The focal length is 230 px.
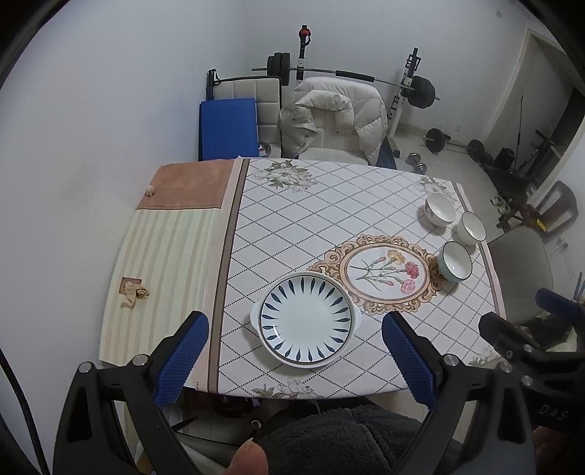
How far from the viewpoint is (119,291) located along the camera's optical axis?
1.497 ft

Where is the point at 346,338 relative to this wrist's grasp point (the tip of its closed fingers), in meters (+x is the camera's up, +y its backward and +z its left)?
(-0.138, -0.266, -0.101)

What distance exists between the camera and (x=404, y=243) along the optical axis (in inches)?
22.13

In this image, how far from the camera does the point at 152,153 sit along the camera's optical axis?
2.021ft

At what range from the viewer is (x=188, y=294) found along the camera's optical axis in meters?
0.474

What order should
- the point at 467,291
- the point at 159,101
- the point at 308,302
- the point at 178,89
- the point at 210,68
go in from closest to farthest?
the point at 308,302 < the point at 467,291 < the point at 159,101 < the point at 178,89 < the point at 210,68

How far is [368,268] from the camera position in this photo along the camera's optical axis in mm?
524

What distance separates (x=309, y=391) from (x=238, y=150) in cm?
104.3

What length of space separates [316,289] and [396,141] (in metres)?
2.216

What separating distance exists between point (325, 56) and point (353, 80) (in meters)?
0.353

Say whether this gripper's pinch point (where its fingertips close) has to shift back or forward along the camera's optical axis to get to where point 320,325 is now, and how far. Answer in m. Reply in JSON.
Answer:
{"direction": "forward", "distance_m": 0.302}

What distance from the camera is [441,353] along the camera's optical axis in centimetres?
41.5

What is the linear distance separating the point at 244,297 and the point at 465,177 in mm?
2599

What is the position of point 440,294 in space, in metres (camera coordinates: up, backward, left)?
(-0.122, -0.491, -0.384)

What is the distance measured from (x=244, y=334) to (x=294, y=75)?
6.639 feet

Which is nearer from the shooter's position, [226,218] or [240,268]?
[240,268]

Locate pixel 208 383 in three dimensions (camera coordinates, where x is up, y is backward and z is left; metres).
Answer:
(-0.282, -0.381, 0.176)

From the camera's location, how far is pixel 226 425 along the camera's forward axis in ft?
2.511

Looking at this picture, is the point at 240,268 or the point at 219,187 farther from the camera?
the point at 219,187

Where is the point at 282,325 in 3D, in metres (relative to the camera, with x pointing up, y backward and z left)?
(-0.154, -0.429, 0.023)

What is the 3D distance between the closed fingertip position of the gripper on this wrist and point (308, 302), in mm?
335

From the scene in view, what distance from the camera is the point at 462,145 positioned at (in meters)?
2.130

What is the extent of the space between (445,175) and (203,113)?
219.8 cm

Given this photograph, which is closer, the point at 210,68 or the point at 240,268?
the point at 240,268

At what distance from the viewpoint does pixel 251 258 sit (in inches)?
20.69

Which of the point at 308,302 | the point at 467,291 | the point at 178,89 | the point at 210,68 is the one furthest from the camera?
the point at 210,68

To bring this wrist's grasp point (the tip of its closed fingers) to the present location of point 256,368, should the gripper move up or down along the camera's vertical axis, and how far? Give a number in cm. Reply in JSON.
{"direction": "down", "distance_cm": 20.9}
